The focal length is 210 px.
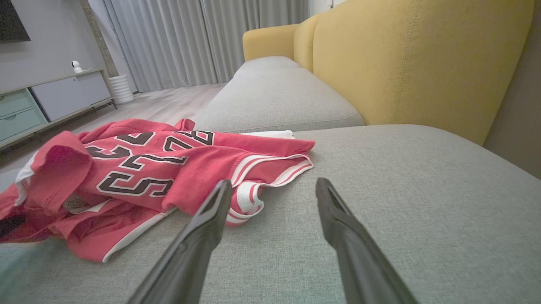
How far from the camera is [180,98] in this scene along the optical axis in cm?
280.2

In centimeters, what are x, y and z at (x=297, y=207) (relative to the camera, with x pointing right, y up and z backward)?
(3.0, -4.2, -23.0)

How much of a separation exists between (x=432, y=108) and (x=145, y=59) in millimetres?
4108

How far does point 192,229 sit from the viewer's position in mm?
77

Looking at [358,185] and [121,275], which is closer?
[121,275]

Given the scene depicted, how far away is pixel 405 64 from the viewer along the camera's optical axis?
47.3 cm

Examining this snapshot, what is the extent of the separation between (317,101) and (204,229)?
2.147ft

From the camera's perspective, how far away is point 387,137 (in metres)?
0.368

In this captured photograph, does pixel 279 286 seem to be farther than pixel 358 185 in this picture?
No

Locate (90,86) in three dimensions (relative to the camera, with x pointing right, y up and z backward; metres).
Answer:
(-2.029, 0.941, -2.264)

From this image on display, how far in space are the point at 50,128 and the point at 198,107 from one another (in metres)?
1.569

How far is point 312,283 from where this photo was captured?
6.48 inches

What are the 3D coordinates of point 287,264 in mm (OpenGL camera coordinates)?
(15, -82, -179)

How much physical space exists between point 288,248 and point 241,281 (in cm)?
5.0

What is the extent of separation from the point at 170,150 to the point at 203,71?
371.9cm

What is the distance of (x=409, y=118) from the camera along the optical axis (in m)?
0.524

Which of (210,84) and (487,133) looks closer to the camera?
(487,133)

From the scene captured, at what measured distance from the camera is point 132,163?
0.212 metres

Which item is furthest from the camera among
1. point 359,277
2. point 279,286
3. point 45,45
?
point 45,45

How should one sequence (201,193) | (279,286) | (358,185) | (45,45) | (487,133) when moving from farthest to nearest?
(45,45)
(487,133)
(358,185)
(201,193)
(279,286)

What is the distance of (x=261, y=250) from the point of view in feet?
0.627

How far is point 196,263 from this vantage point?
2.68 inches

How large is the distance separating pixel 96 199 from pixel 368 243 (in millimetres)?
260
